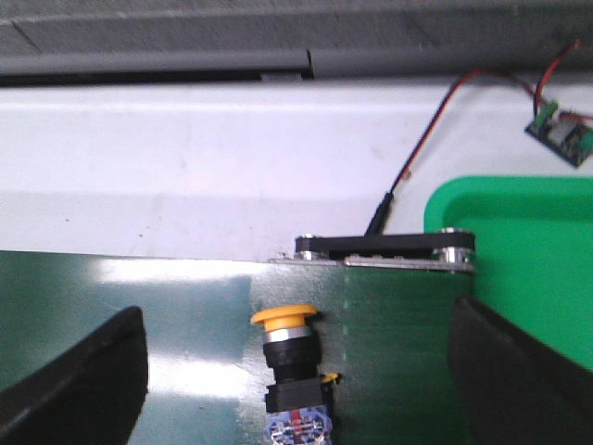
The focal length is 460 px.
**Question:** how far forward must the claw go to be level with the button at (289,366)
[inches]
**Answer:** 4.4 inches

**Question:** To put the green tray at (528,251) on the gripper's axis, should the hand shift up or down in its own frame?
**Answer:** down

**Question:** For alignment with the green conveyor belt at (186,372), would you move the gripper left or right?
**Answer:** left

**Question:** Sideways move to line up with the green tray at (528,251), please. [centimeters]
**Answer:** right 16.8 centimeters

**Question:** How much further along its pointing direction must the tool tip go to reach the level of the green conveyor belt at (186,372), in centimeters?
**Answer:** 12.7 centimeters

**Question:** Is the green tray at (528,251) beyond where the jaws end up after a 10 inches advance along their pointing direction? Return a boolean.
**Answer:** false

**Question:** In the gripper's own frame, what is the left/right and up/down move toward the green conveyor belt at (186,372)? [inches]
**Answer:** left 2.7 inches, down 4.6 inches

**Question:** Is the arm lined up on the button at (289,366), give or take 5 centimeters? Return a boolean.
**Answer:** false

